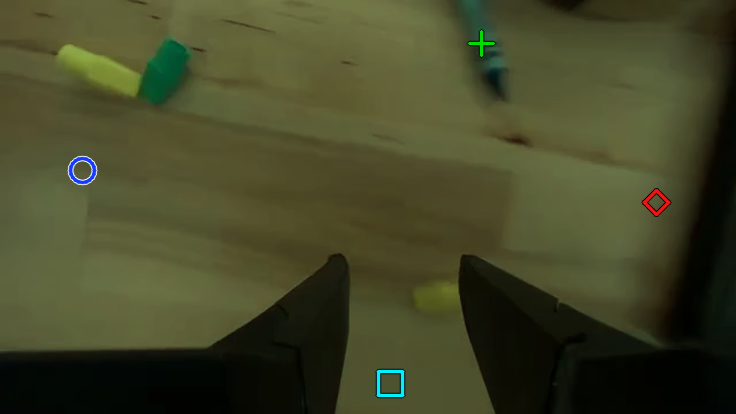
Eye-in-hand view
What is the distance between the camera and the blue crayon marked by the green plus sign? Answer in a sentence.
From the viewpoint of this photo, the blue crayon marked by the green plus sign is 0.154 m away.
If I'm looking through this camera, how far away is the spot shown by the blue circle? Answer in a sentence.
From where the picture was taken, the spot shown by the blue circle is about 0.143 m away.
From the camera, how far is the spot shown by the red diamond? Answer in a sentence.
The spot shown by the red diamond has a depth from the camera of 0.173 m.
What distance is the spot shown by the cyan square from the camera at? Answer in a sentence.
The spot shown by the cyan square is at a depth of 0.165 m.
